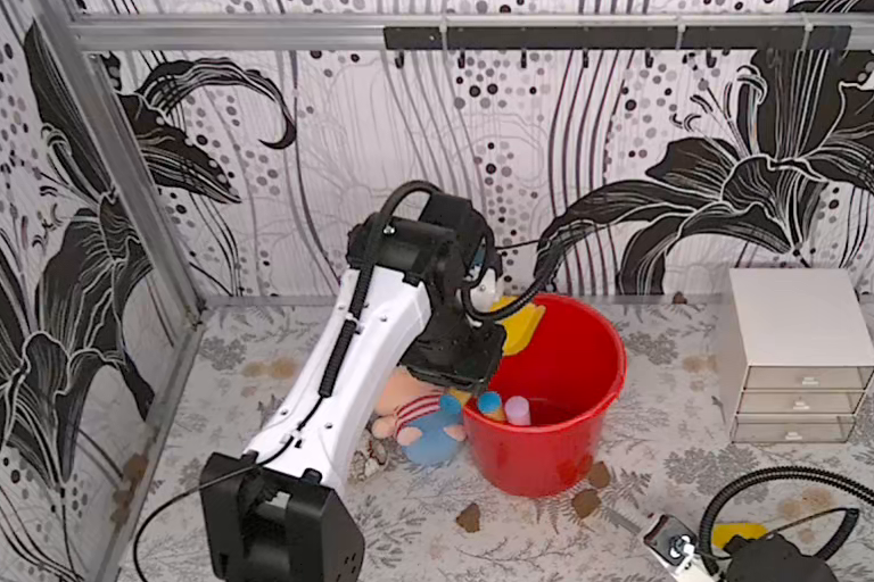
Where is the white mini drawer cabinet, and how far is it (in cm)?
(798, 358), 97.2 cm
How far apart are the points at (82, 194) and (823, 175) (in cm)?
93.4
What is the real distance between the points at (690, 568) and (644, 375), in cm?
50.9
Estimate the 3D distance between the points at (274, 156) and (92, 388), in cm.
37.0
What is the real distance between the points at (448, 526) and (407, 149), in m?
0.488
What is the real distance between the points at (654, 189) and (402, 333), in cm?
59.6
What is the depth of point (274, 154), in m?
1.079
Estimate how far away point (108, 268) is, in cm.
106.2
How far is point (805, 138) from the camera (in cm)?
107.9
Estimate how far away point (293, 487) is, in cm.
55.0
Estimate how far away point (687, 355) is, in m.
1.177
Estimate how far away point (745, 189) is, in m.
1.133
